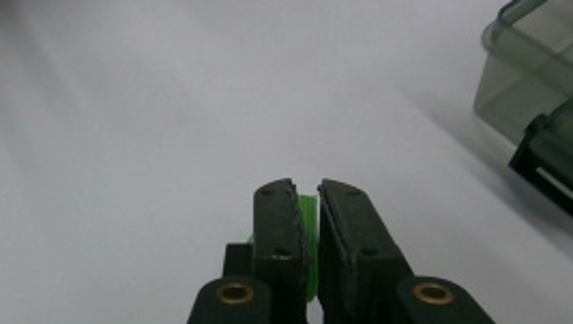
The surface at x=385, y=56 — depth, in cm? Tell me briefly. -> The surface at x=385, y=56 is at a depth of 18.2 cm.
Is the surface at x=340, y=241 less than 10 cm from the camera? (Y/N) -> Y
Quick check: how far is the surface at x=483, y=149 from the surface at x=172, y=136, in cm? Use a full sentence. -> The direct distance between the surface at x=483, y=149 and the surface at x=172, y=136 works out to 10.9 cm.
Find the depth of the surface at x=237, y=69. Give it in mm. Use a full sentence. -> In camera coordinates, the surface at x=237, y=69 has a depth of 190 mm.
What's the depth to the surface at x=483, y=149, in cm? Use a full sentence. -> In camera coordinates, the surface at x=483, y=149 has a depth of 15.4 cm.
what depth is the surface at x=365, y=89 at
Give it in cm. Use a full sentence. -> Along the camera's viewing axis, the surface at x=365, y=89 is 17.5 cm out.
